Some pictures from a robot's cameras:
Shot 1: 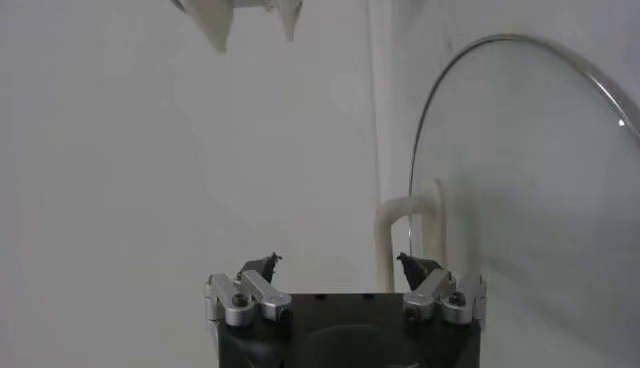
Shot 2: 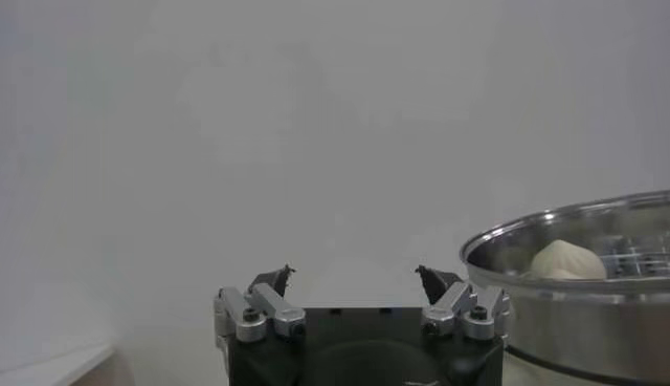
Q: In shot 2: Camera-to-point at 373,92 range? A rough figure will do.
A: 63 centimeters
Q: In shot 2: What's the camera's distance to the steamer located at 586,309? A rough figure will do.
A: 23 centimeters
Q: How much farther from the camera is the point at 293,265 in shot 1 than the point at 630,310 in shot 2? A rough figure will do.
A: 36 centimeters
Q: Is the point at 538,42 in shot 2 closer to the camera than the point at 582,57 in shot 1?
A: no
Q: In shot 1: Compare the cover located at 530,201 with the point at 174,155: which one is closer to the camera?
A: the cover located at 530,201
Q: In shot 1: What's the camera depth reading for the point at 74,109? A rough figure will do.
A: 54 centimeters
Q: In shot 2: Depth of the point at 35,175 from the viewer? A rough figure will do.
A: 63 centimeters
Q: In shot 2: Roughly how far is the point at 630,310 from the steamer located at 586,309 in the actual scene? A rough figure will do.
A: 2 centimeters
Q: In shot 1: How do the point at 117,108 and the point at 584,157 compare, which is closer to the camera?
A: the point at 584,157
